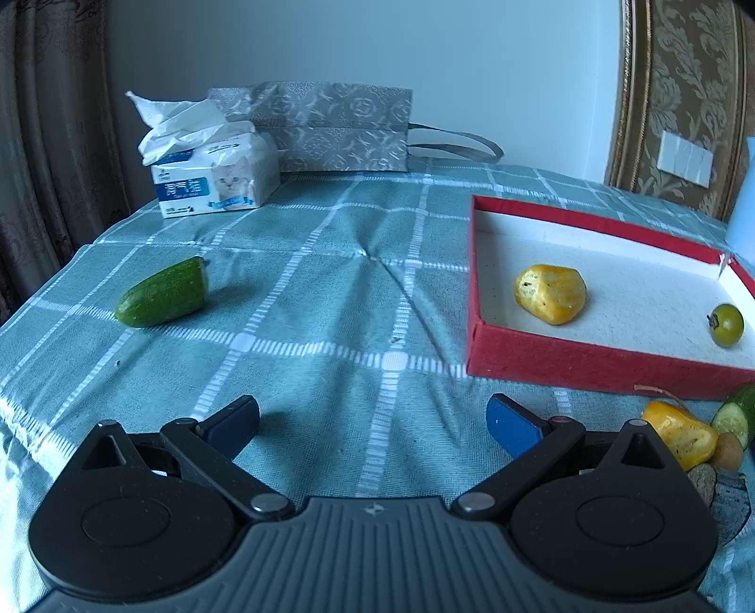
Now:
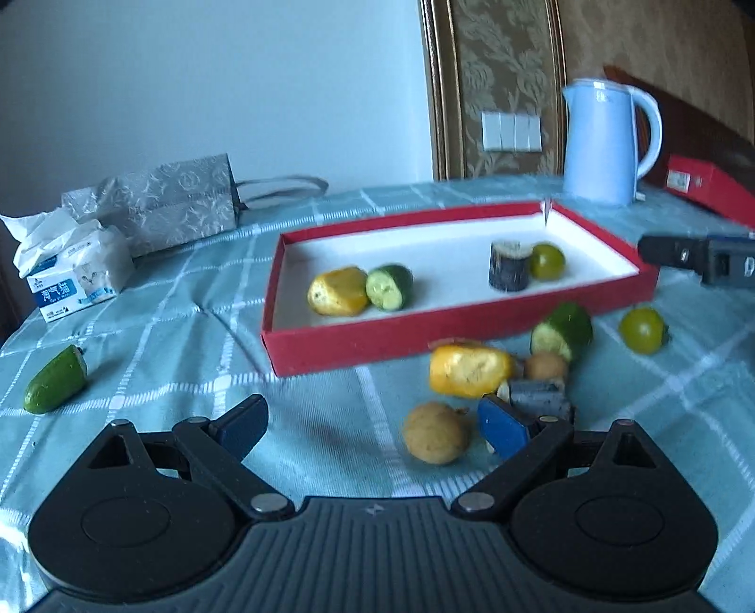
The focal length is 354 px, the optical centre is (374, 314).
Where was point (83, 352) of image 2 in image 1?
[206, 264]
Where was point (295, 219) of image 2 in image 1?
[472, 181]
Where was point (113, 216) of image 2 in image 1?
[267, 123]
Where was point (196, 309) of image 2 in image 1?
[361, 252]
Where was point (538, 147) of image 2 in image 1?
[705, 184]
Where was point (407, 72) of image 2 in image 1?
[599, 63]
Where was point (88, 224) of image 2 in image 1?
[238, 124]
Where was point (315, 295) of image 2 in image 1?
[524, 284]
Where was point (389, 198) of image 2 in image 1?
[567, 190]
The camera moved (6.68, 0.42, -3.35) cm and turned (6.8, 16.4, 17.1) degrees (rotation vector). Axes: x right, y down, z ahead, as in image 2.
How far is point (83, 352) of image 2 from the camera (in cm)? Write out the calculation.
Same point in image 1: (206, 264)
Lens distortion: too large to triangulate
Depth by eye ≈ 25.0 cm
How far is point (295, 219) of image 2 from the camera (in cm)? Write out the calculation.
Same point in image 1: (472, 181)
Lens distortion: too large to triangulate
Depth by eye ≈ 49.5 cm
